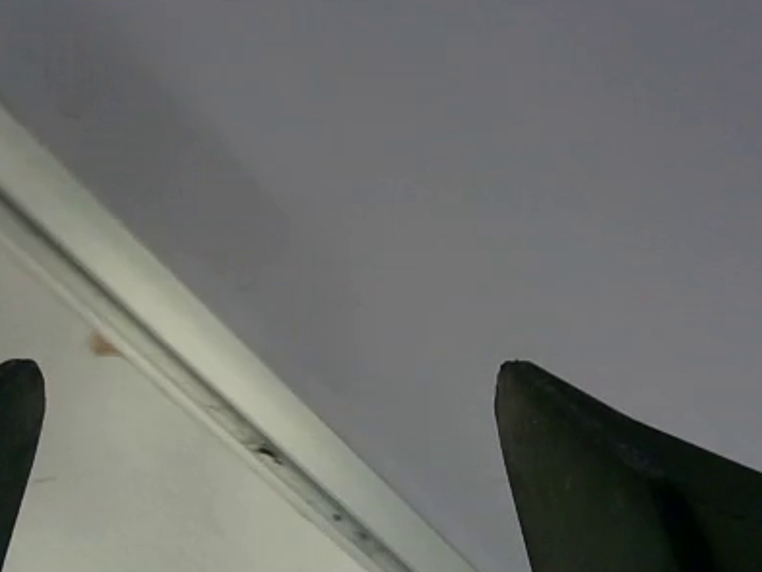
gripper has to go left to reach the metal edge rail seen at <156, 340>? Yes
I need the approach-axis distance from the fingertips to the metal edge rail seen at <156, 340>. 6.4 cm
